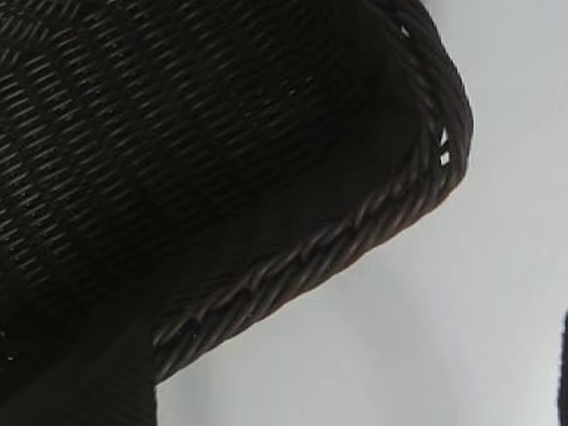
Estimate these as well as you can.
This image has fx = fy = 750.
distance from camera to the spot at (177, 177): 0.338 m.
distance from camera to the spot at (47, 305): 0.352 m.
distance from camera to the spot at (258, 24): 0.323 m.
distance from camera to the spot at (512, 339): 0.327 m.
